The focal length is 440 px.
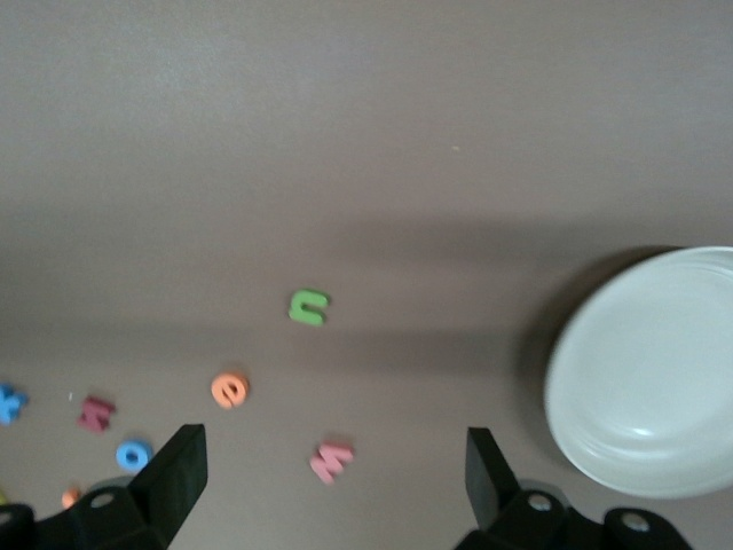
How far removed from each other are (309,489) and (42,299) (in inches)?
9.92

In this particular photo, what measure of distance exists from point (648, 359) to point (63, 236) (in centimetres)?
43.3

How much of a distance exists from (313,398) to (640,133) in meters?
0.295

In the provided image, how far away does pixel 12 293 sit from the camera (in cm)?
31.9

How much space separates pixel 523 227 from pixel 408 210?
0.081 metres

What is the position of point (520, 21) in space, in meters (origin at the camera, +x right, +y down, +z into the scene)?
(0.093, -0.157, 0.270)

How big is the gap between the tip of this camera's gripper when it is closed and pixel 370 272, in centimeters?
16.4

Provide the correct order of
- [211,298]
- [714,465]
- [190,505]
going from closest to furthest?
[190,505]
[211,298]
[714,465]

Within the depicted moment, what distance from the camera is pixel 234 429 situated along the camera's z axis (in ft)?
1.148

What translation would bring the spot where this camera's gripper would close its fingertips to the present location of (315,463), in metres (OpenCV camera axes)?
(-0.032, 0.090, 0.191)

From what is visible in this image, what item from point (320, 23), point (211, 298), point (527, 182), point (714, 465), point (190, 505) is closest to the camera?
point (190, 505)

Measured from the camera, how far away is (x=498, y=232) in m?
0.306

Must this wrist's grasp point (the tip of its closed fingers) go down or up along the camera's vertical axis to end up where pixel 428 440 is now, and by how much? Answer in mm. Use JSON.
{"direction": "down", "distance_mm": 71}

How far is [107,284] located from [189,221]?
7.9cm

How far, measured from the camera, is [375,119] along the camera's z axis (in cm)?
28.6

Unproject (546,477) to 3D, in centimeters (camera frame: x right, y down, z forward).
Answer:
(14.6, 16.5, 36.2)

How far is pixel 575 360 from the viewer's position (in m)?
0.325

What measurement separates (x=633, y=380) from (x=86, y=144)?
16.70 inches

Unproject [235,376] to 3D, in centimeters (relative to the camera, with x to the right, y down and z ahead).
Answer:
(-10.0, 7.5, 33.1)

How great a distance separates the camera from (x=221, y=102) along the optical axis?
28.4cm

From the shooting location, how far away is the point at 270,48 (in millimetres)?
275

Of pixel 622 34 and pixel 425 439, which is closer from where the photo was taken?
pixel 622 34

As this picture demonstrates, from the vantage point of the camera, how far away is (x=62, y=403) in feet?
1.126

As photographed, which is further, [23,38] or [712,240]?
[712,240]

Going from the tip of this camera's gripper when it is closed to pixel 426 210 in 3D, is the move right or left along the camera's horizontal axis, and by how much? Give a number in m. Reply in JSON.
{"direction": "right", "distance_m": 0.050}

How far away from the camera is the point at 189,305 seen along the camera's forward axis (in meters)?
0.321

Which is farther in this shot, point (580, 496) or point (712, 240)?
point (580, 496)
